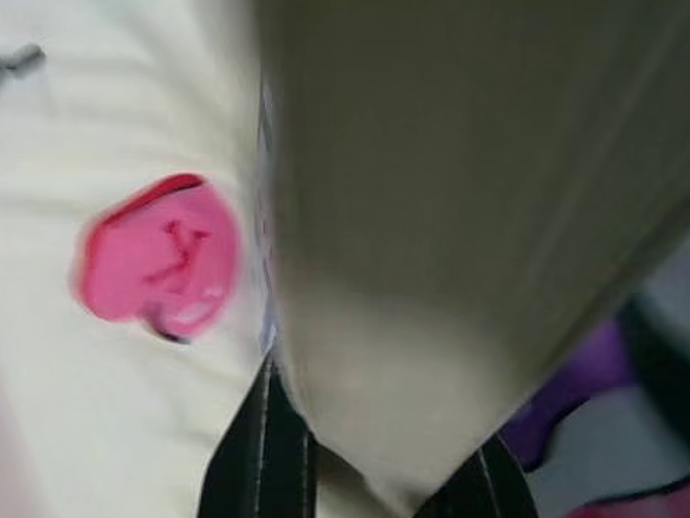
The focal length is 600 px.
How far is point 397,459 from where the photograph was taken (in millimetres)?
74

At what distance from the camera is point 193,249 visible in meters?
0.224

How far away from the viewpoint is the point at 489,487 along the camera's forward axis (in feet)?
0.242

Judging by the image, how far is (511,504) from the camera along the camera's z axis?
7.3 centimetres

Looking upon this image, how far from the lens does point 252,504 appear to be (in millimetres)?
67

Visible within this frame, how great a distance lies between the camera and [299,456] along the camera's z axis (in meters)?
0.071

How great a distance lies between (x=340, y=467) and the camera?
0.075 m

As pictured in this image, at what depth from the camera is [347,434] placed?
76 mm
